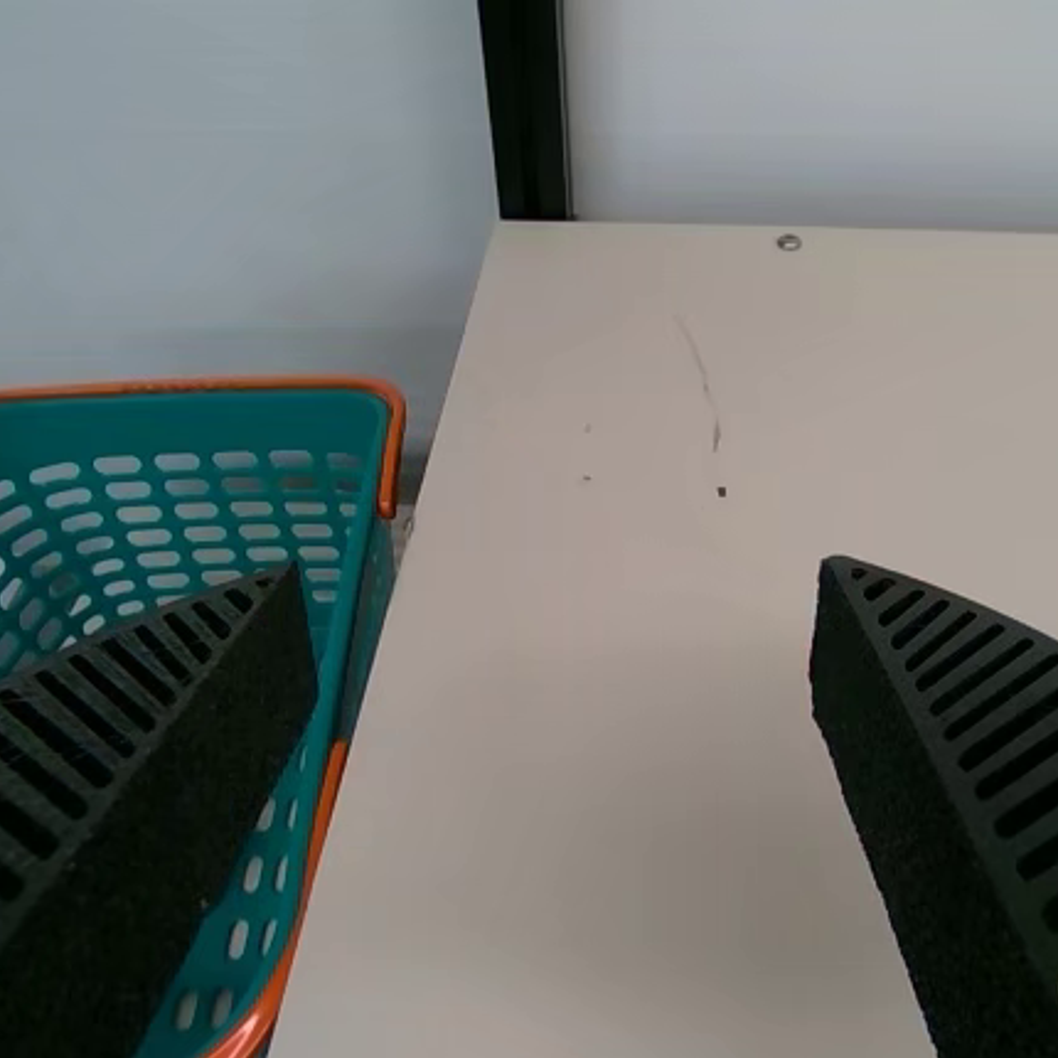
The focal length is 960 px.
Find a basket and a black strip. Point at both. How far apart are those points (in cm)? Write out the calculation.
Basket: at (13, 522), depth ~ 55.2 cm
Black strip: at (520, 153), depth ~ 53.8 cm
Difference in the image plane ~ 36.1 cm
Depth difference = 55.2 - 53.8 = 1.4 cm
Straight-line distance = sqrt(difference in the image plane**2 + depth difference**2) = sqrt(36.1**2 + 1.4**2) = 36.1 cm
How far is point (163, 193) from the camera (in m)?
0.605
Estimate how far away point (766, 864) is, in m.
0.300
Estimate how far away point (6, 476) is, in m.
0.535
